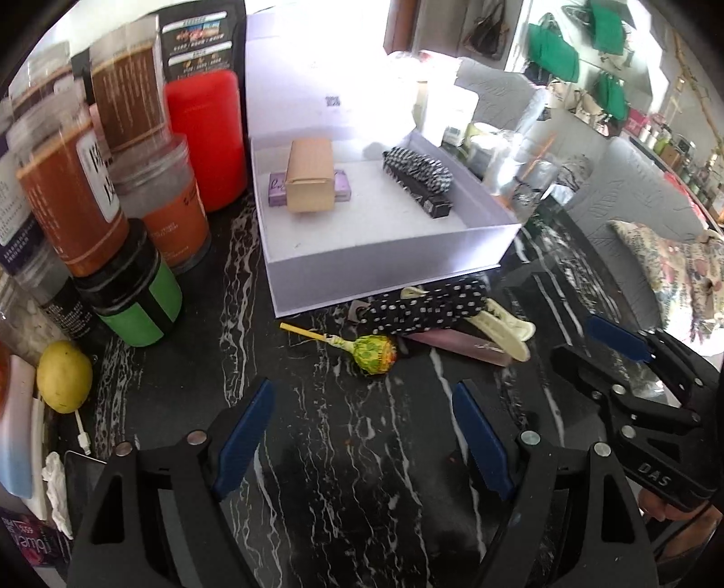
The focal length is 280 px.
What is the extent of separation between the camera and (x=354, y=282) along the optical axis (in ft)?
0.671

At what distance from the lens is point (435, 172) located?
26.9 cm

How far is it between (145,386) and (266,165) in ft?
0.926

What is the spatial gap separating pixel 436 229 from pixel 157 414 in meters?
0.306

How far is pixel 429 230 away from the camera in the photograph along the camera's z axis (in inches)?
10.91

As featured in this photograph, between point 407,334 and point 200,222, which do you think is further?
point 200,222

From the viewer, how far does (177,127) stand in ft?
0.550

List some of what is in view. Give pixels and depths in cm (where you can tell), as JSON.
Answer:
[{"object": "green-labelled jar", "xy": [136, 303], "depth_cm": 14.1}, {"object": "checkered hair bow", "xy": [416, 165], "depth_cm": 28.4}, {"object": "lemon", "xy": [64, 376]}, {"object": "small purple box", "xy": [277, 190], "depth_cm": 26.6}, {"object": "gold box", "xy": [310, 181], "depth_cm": 21.8}, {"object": "lollipop", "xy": [373, 355], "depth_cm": 17.1}]

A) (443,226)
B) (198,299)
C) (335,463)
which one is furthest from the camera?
(443,226)

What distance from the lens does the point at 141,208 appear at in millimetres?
150

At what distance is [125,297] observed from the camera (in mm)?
132

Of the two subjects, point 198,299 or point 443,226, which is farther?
point 443,226

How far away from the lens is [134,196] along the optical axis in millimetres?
140

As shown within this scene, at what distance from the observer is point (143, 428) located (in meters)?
0.139

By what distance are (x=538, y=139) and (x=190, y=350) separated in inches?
97.36

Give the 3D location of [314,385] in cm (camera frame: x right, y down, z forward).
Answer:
(-3.0, 5.3, 17.9)

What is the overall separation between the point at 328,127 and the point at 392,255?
0.219 metres

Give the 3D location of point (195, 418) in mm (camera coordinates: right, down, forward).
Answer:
(-111, 76, 153)
